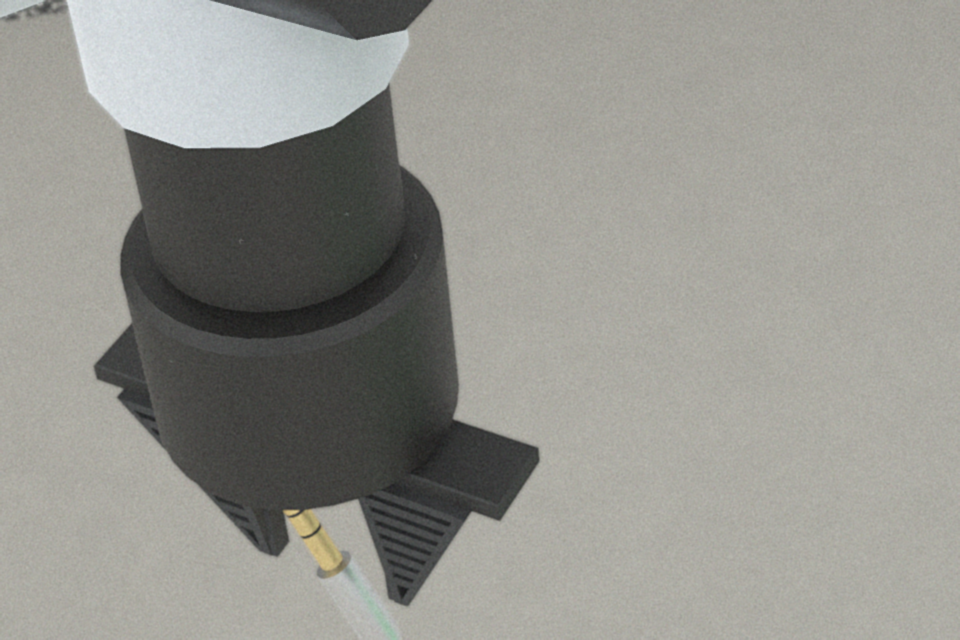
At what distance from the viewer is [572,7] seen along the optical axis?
266.1 centimetres

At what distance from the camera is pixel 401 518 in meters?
0.53

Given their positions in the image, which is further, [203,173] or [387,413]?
[387,413]

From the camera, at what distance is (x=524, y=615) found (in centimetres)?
191.7

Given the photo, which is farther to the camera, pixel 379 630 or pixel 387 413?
pixel 379 630

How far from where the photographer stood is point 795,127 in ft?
8.09

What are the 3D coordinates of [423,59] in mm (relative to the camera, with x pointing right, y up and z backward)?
(-67, 309, -2581)

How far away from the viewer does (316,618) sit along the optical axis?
6.294 feet

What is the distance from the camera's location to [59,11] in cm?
266.9

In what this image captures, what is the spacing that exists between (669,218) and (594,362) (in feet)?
0.81

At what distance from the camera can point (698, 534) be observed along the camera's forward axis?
6.522ft

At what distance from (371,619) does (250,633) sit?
4.421 feet

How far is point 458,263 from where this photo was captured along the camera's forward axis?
2290mm

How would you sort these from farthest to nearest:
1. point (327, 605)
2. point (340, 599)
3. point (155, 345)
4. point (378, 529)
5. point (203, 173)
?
point (327, 605)
point (340, 599)
point (378, 529)
point (155, 345)
point (203, 173)

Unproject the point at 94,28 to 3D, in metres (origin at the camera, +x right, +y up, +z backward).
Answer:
(-0.076, 0.058, -0.431)

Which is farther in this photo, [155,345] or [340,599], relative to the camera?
[340,599]

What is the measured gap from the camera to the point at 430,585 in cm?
194.6

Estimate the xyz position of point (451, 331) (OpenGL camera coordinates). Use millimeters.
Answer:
(-7, -3, -517)

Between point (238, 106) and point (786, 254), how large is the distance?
6.228ft

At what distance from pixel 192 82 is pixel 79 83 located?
2179mm

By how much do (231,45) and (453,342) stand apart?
0.12 metres

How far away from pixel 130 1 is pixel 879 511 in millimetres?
1664

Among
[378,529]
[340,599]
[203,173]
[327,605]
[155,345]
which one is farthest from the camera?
[327,605]
